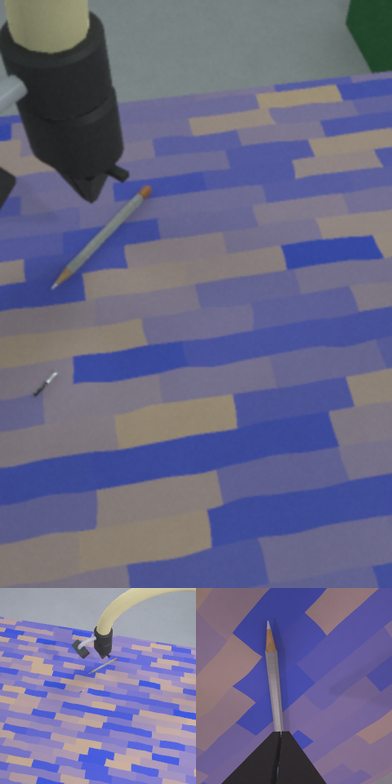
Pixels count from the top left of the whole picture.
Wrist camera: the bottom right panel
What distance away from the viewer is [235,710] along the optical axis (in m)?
0.17

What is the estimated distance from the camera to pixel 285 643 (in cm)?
13.7

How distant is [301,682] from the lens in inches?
6.05

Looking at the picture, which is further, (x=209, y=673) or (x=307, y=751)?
(x=307, y=751)

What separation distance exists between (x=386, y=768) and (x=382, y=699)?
0.363ft

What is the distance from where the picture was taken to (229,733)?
18.1 cm

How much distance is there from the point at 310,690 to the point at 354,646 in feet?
0.18

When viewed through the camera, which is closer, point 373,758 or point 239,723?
point 239,723

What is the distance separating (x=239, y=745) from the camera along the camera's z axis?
18.9cm

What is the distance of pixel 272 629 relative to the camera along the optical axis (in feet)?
0.43

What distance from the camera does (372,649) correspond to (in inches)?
5.52

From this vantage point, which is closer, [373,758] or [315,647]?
[315,647]

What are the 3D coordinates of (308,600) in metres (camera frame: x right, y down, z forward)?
(0.011, -0.062, 0.122)

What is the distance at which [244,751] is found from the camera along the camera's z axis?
19.4 centimetres

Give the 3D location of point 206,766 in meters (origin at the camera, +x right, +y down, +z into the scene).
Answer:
(-0.103, 0.094, 0.204)

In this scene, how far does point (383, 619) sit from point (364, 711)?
0.287 ft

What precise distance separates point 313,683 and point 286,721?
0.05 m
